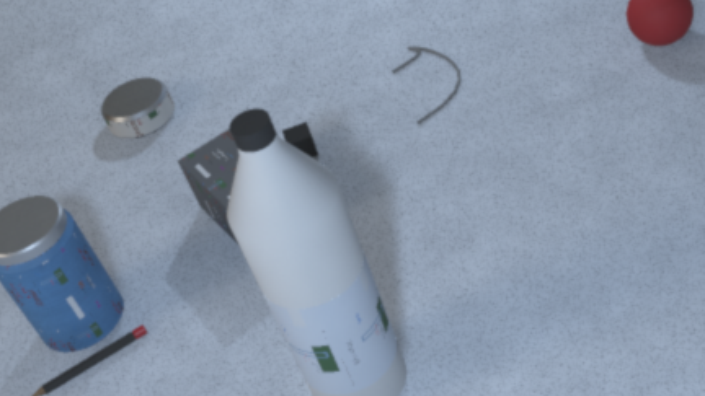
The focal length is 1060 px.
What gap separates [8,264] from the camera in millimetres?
1008

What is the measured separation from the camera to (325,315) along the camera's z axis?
84.6 cm

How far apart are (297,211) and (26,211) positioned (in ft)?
1.214

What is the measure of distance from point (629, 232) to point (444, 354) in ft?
0.716

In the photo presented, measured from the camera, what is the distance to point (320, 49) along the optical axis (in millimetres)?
1374

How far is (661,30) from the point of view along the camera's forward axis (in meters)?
1.159

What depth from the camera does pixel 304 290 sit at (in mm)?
825

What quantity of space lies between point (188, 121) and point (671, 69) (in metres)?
0.587

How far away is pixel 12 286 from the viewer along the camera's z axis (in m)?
1.026

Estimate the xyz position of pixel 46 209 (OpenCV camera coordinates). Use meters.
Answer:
(-0.287, 0.010, 1.034)

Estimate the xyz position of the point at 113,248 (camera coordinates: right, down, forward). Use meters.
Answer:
(-0.261, 0.055, 1.196)

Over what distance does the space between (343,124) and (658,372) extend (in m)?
0.507

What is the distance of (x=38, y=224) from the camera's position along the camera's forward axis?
102.1 cm

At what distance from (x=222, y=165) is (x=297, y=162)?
0.360 m

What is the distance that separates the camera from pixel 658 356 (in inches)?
35.52

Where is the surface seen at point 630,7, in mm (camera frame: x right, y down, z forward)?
(316, -217, 1179)

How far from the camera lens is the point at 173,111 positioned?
1.349 m
